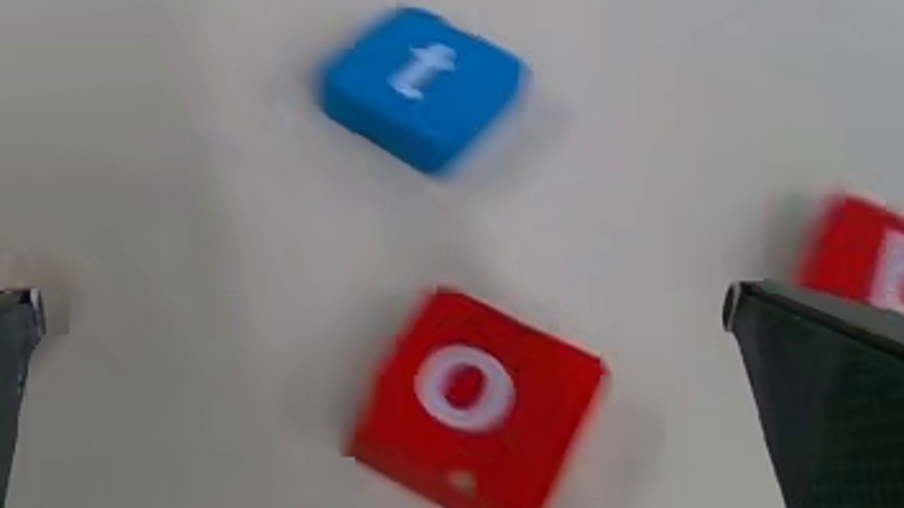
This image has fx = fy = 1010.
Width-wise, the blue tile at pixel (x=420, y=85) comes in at 32 mm.
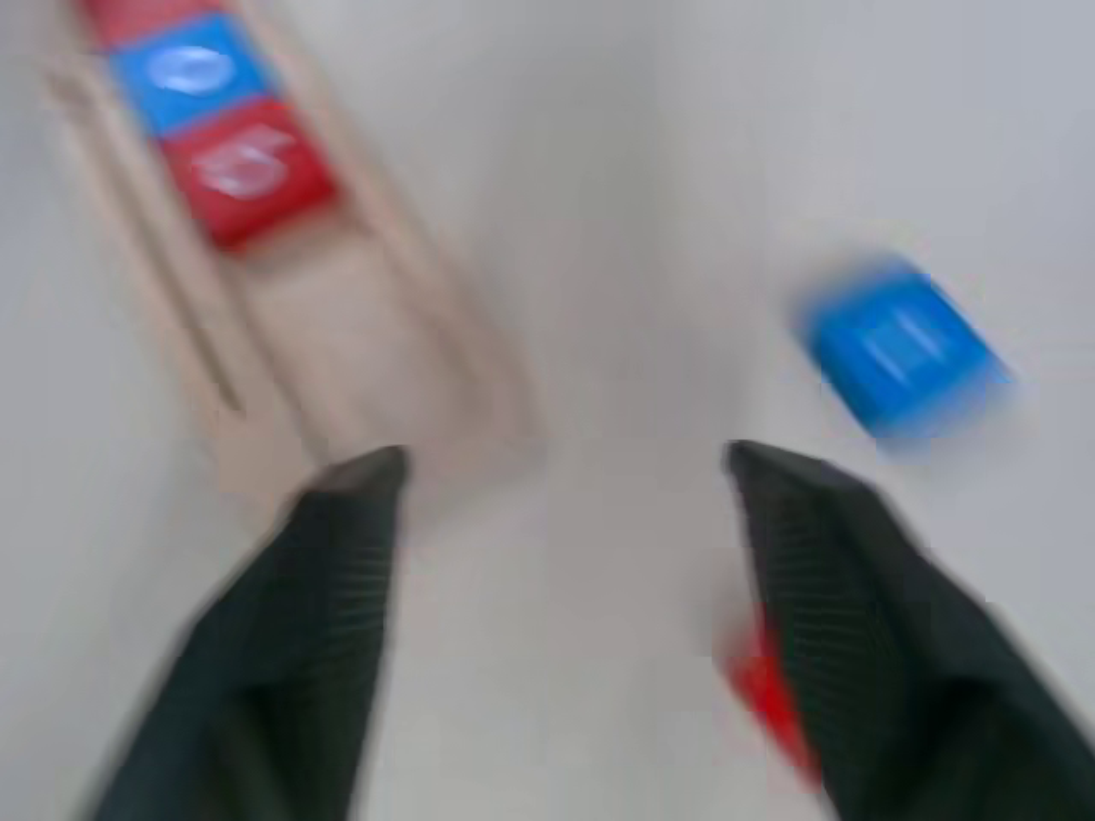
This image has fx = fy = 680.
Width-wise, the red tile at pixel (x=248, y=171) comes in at 29 mm.
